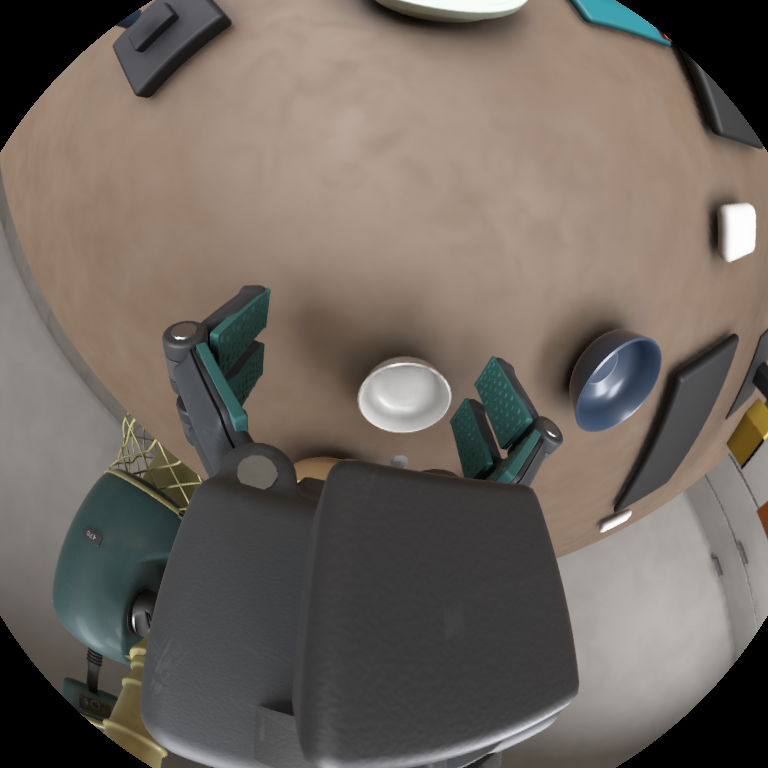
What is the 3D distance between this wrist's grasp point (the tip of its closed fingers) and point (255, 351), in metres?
0.059

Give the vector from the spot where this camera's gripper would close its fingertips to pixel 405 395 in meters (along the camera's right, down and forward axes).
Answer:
(0.022, 0.019, 0.076)

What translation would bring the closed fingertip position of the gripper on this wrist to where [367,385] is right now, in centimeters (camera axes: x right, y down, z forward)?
(-0.6, 1.2, 5.9)

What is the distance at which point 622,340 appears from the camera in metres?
0.138

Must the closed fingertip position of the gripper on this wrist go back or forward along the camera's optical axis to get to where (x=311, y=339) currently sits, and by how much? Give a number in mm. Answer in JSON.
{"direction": "forward", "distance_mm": 53}

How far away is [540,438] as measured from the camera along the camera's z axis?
3.60 inches

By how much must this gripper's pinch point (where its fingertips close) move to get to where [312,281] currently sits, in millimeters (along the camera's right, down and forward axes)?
(-40, -56, 26)

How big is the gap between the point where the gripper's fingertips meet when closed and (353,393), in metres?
0.088

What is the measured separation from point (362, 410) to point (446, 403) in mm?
61

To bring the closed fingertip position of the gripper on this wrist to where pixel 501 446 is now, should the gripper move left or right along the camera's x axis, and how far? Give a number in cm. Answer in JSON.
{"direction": "right", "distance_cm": 5.7}

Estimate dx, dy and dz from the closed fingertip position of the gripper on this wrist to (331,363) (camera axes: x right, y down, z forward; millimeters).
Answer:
(-34, -5, 66)

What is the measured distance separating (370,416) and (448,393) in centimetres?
6.0

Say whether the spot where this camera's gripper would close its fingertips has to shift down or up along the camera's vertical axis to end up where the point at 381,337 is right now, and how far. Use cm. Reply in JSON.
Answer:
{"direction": "up", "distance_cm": 2.2}

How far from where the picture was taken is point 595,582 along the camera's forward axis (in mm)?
1267

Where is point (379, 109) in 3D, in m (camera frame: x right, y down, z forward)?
(-0.002, -0.151, 0.094)

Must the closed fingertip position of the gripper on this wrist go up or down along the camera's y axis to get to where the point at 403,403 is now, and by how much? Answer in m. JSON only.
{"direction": "down", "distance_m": 0.026}

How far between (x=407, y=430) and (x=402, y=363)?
2.49 inches

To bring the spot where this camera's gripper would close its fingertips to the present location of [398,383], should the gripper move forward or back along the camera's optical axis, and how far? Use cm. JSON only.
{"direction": "forward", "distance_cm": 6.8}

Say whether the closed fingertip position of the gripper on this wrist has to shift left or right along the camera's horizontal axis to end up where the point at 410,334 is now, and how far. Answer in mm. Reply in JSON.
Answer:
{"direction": "right", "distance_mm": 24}

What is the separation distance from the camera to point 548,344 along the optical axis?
0.187 m
